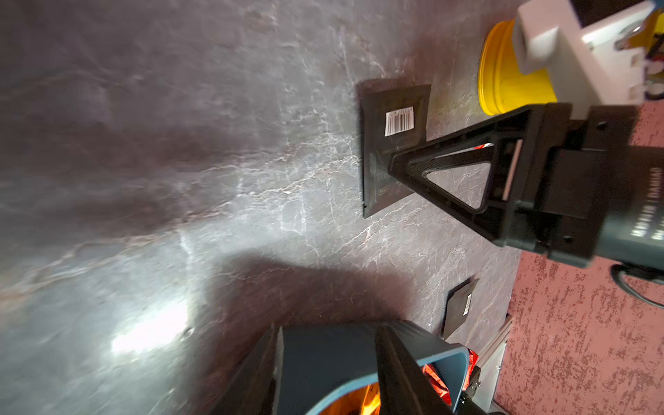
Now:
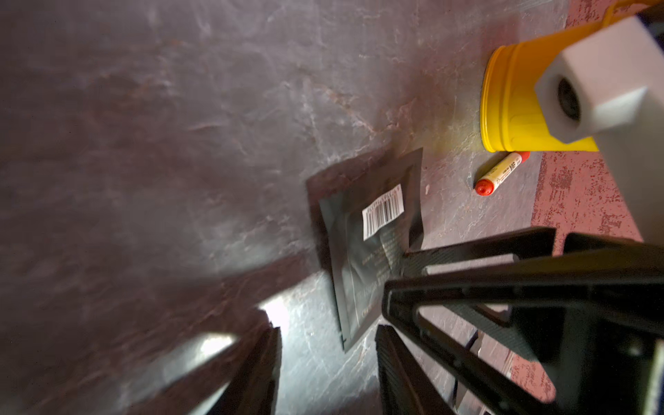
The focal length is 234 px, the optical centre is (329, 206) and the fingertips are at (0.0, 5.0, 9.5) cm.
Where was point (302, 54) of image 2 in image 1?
[341, 9]
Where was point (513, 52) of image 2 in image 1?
[507, 26]
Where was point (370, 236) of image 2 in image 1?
[389, 135]
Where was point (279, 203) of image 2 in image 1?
[321, 103]
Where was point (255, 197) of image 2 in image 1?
[309, 95]
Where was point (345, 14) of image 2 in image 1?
out of view
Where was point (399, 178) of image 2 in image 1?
[413, 101]
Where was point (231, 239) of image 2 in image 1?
[294, 116]
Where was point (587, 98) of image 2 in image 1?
[527, 35]
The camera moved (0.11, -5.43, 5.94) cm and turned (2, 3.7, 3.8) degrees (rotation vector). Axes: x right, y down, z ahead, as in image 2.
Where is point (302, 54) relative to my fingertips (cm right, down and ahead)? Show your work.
In image 1: (341, 9)
Lens distortion: small, but non-square pixels can throw off triangulation
Depth ≈ 8.8 cm
Right of the camera ≈ -1.0 cm
Down from the camera ≈ -5.4 cm
Offset = (right, down, depth) - fingertips = (-1.0, -5.4, 8.8) - (0.0, 5.0, 9.5) = (-1.0, -10.4, -0.7) cm
Between the fingers? no
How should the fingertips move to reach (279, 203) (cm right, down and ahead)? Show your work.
In image 1: (321, 103)
Lens distortion: small, but non-square pixels can throw off triangulation
Depth ≈ 9.1 cm
Right of the camera = (x - centre x) * depth / focal length = (279 - 329) * 9.1 / 234 = -1.9 cm
Down from the camera = (y - centre y) * depth / focal length = (203 - 206) * 9.1 / 234 = -0.1 cm
Offset = (right, down, depth) - fingertips = (-1.9, -0.1, 9.1) - (0.0, 5.0, 9.5) = (-1.9, -5.1, -0.4) cm
Between the fingers? no
